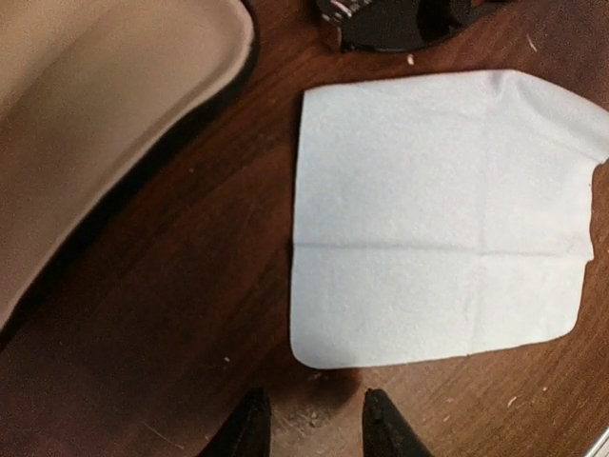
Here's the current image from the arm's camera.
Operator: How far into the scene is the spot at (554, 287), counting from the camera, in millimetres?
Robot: 112
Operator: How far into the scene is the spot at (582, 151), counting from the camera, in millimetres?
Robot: 108
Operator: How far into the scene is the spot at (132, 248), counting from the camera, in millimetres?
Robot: 90
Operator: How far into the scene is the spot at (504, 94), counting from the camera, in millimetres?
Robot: 100
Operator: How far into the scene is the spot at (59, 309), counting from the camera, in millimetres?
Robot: 88
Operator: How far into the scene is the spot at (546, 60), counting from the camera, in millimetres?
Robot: 102
